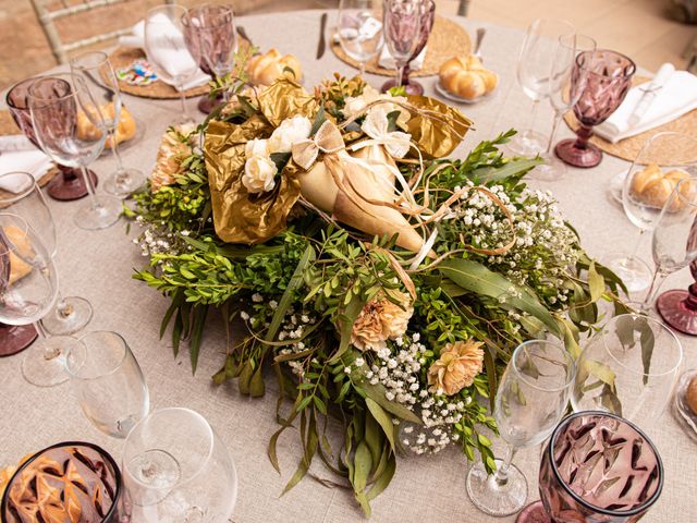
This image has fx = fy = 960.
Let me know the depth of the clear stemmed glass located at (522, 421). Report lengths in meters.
0.891
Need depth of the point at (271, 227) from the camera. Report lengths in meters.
1.032
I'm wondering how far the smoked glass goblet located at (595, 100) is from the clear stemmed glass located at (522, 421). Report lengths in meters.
0.525
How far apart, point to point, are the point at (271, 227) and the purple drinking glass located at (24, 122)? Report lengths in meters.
0.346
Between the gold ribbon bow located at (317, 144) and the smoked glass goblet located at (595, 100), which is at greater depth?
smoked glass goblet
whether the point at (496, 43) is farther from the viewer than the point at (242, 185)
yep
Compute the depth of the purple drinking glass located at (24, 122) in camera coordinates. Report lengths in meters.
1.140
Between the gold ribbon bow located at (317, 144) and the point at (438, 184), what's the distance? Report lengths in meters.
0.153
